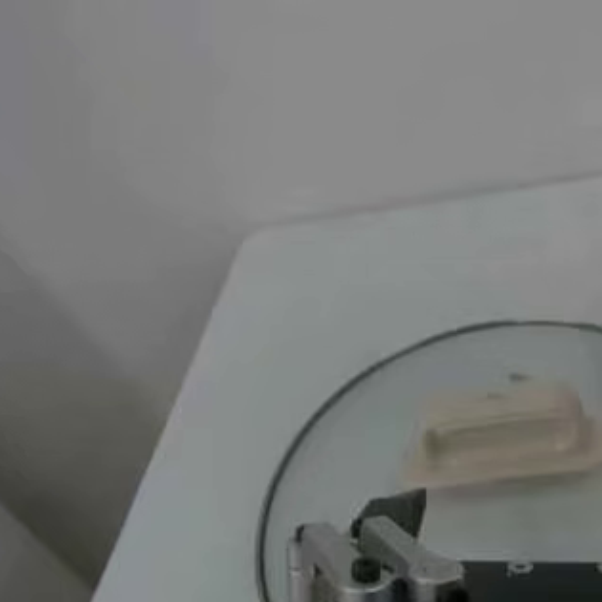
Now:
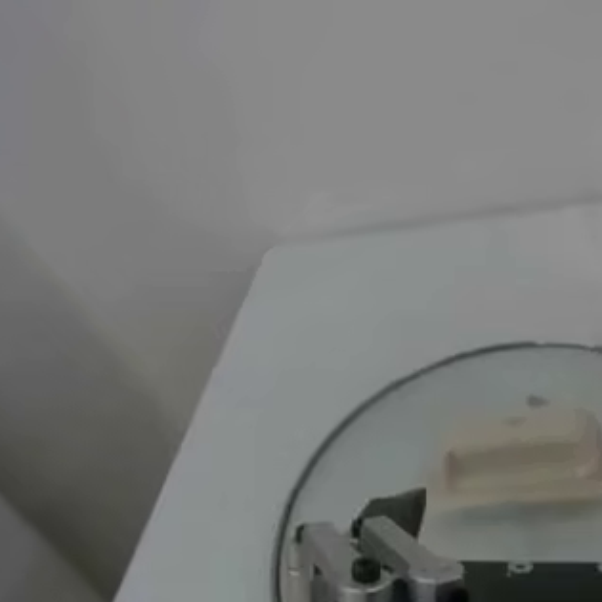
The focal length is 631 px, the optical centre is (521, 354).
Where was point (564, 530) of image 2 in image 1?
[547, 505]
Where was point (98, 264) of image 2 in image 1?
[72, 253]
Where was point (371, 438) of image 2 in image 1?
[353, 420]
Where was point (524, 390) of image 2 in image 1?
[505, 367]
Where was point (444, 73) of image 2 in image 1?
[419, 51]
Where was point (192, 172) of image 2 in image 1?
[165, 157]
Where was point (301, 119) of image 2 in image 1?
[274, 100]
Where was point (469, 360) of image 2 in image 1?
[450, 340]
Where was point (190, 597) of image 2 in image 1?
[174, 581]
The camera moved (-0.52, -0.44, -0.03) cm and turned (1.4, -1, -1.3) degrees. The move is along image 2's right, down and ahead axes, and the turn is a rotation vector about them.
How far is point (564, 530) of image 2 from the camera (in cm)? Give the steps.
Same point in image 1: (547, 505)
Lens distortion: small
Without the rotation = (547, 505) rotated by (-1.4, 1, 1.3) degrees = (555, 522)
Disparity in x = 555 - 564 = -9 px, too small to triangulate
Estimated depth ≈ 34.1 cm
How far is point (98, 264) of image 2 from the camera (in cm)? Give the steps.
Same point in image 1: (72, 253)
Lens distortion: small
Without the rotation = (72, 253) rotated by (-1.4, 1, 1.3) degrees = (92, 260)
Disparity in x = 92 - 98 = -6 px, too small to triangulate
Estimated depth ≈ 59.5 cm
